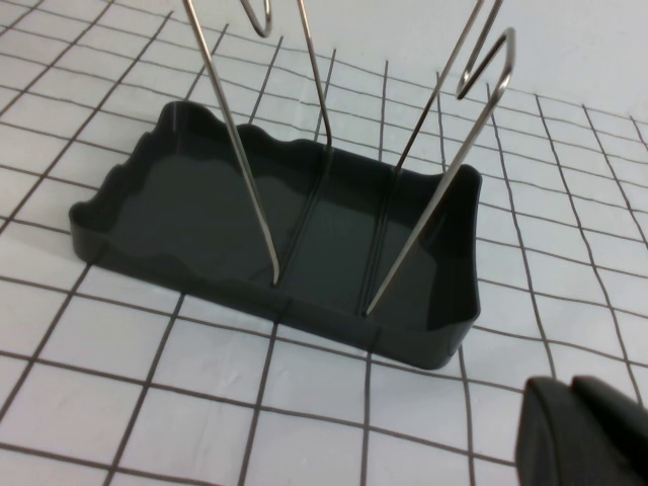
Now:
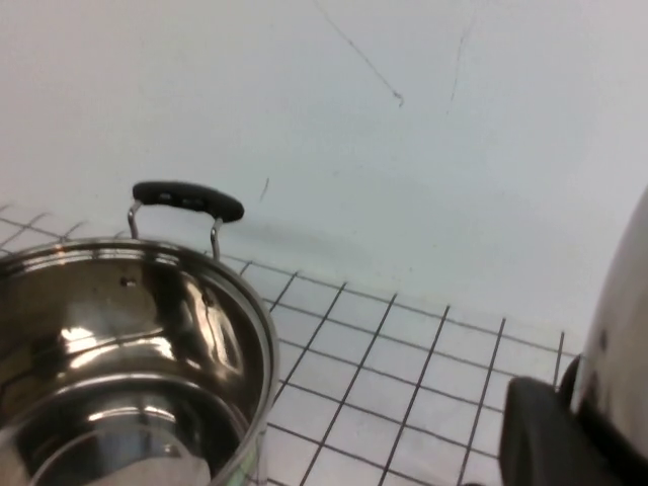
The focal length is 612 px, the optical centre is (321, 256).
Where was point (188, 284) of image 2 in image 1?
out of view
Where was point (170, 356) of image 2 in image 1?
out of view
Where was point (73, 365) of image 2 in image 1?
out of view
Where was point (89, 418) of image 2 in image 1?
out of view
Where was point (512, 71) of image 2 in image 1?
out of view
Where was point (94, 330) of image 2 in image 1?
out of view
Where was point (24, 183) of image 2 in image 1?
out of view
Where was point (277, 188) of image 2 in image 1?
out of view
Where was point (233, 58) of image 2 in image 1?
out of view
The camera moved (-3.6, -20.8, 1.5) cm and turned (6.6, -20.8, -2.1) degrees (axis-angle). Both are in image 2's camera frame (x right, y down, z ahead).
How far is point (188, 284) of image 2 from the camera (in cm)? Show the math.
Same point in image 1: out of view, so can't triangulate
Estimated depth: about 40.2 cm
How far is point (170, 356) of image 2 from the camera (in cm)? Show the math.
Same point in image 1: out of view, so can't triangulate
Estimated depth: about 42.9 cm
